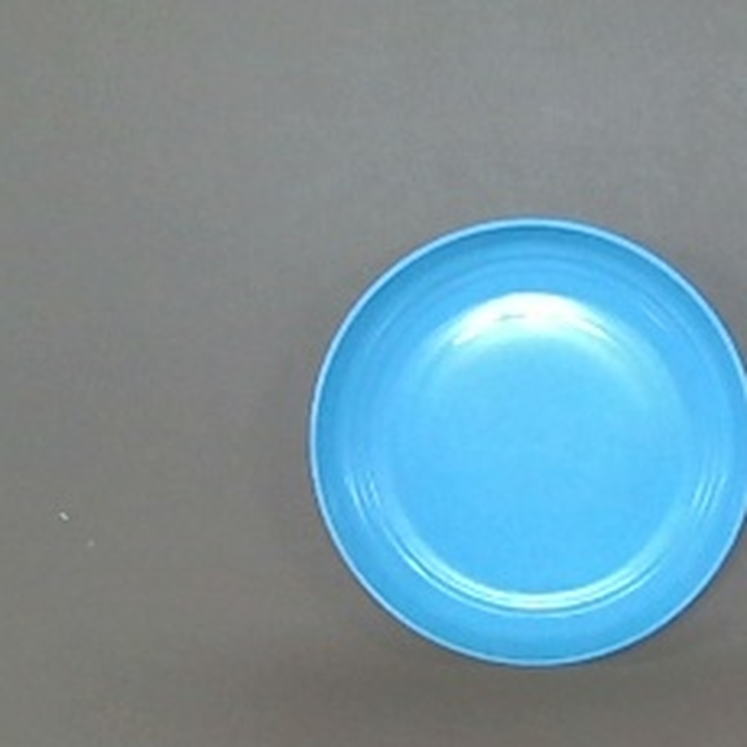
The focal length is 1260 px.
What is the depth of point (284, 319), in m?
0.58
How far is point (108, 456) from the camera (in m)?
0.59
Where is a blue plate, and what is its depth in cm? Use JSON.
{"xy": [534, 414], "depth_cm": 57.2}
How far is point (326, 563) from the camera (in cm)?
59.3
